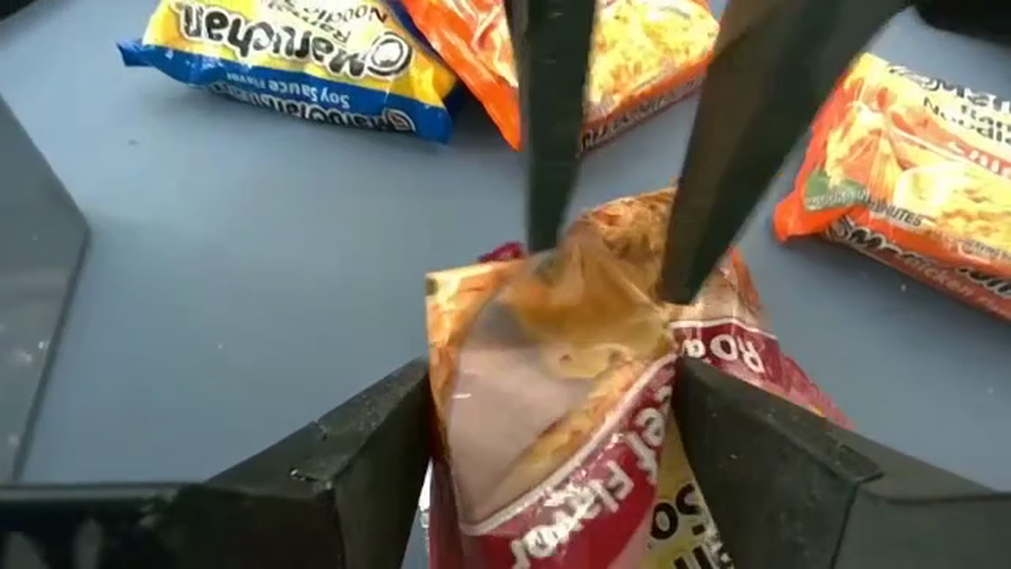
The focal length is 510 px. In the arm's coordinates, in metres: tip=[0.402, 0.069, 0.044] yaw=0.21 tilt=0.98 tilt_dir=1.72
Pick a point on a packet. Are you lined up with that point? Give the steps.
Packet: at (585, 380)
Spot straight below the gripper: (557, 378)
Gap right in the picture ~ 0.002 m
Gap up in the picture ~ -0.010 m
Picture right, in the arm's axes = (cos(yaw), sin(yaw)) = (cos(0.21), sin(0.21)) = (0.978, 0.208)
Picture up, in the arm's axes = (-sin(yaw), cos(yaw)) = (-0.208, 0.978)
Move = gap right * picture right + gap up * picture up = 0.002 * (0.978, 0.208) + (-0.010) * (-0.208, 0.978) = (0.004, -0.009) m
Target = tip + move = (0.402, 0.069) + (0.004, -0.009) = (0.406, 0.060) m
Distance to move = sqrt(0.004**2 + (-0.009)**2) = 0.010 m
Lined up (within 0.02 m)? 0.010 < 0.02, so yes
